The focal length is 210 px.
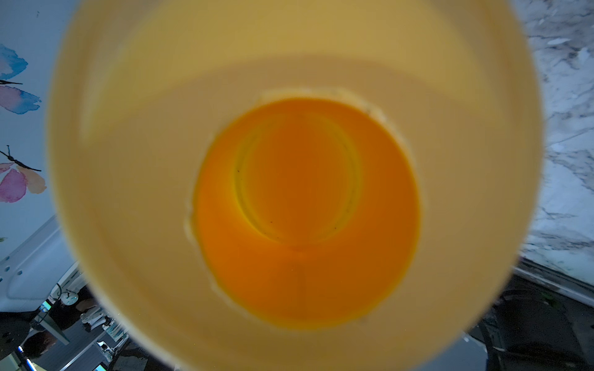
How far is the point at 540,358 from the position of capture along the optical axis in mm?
215

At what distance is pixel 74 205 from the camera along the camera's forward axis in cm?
10.5

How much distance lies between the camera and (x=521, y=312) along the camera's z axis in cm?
24.1

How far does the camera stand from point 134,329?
8.9cm

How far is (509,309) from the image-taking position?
9.94 inches

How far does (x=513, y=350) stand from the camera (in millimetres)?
231

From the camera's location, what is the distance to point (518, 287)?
25.2cm
